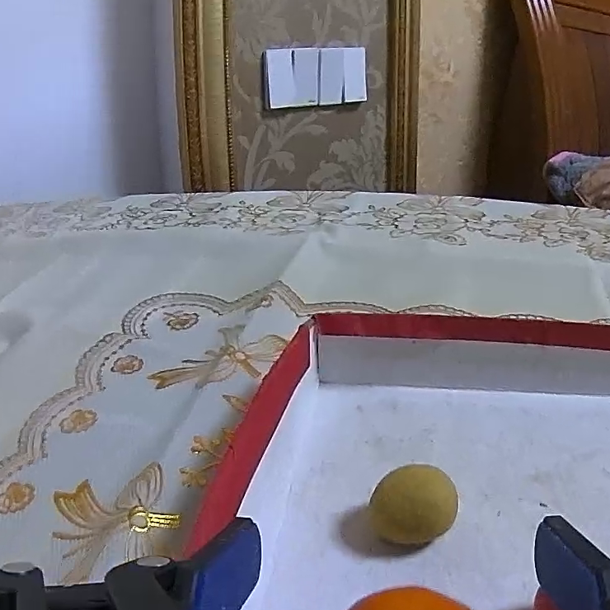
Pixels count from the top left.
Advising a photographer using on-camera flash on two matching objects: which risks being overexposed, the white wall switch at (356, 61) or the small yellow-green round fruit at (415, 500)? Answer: the small yellow-green round fruit
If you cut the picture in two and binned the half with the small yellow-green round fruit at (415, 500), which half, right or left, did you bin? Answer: right
